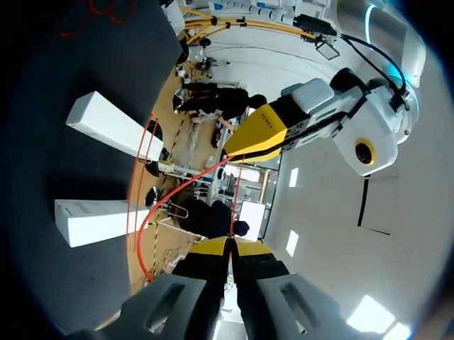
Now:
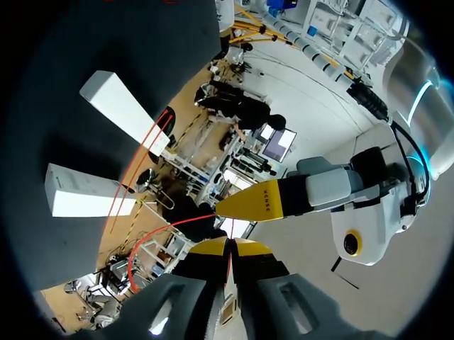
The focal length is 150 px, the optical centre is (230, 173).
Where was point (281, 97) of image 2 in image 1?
[254, 78]
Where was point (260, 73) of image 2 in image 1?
[226, 62]
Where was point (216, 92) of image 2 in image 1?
[191, 94]
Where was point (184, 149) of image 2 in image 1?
[180, 158]
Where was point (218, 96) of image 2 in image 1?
[195, 97]
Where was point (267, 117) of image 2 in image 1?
[247, 101]
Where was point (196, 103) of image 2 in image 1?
[176, 111]
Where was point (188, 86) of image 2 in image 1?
[163, 94]
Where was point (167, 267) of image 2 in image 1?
hidden
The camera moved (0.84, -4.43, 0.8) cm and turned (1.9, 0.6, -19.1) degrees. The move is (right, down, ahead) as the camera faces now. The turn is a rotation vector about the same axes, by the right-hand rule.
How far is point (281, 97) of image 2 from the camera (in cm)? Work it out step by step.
Match in image 1: (254, 78)
Lens distortion: too large to triangulate
Depth by eye: about 263.6 cm
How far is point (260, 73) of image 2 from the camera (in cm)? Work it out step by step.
Match in image 1: (226, 62)
Lens distortion: too large to triangulate
Depth by eye: about 226.8 cm
